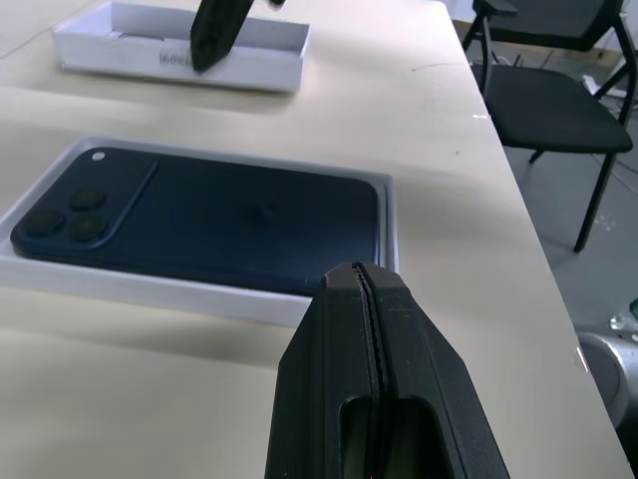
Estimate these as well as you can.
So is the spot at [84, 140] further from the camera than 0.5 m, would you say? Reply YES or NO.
NO
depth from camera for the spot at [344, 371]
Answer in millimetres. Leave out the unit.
61
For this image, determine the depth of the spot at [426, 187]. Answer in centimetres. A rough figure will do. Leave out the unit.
23
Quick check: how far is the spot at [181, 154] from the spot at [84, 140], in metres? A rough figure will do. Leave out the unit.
0.05
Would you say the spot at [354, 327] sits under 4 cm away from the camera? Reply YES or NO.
NO
